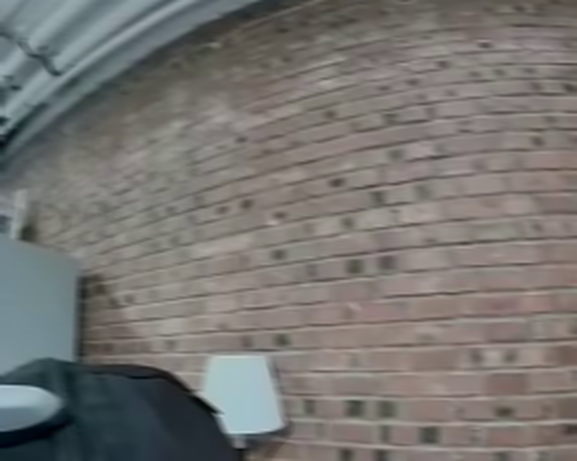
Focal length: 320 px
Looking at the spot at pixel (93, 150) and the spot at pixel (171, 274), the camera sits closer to the spot at pixel (171, 274).
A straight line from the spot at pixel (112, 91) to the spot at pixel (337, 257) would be 139.5 centimetres long.
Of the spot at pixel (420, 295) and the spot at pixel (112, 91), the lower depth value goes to the spot at pixel (420, 295).
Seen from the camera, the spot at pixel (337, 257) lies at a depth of 86.9 centimetres.
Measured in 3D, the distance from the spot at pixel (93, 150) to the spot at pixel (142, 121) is 29.7 centimetres.
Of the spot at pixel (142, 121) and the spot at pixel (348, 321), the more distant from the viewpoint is the spot at pixel (142, 121).
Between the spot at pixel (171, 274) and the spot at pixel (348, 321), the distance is 56.9 centimetres.
